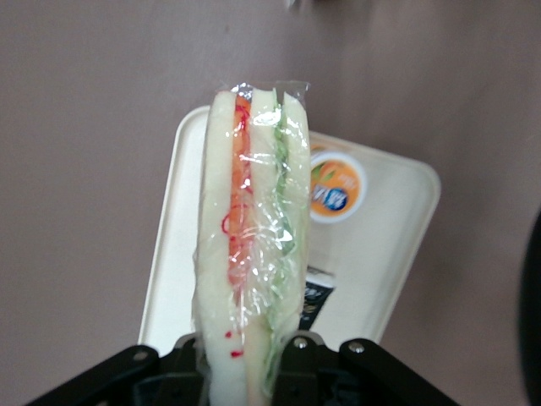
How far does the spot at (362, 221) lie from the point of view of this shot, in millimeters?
approximately 342 millimeters
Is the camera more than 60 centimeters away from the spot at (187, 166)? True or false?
false
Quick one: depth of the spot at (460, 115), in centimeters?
approximately 31.8 centimeters
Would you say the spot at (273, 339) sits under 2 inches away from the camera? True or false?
false
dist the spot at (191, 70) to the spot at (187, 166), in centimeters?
approximately 8.8 centimeters
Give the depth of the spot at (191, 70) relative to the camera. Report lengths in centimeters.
approximately 29.5 centimeters
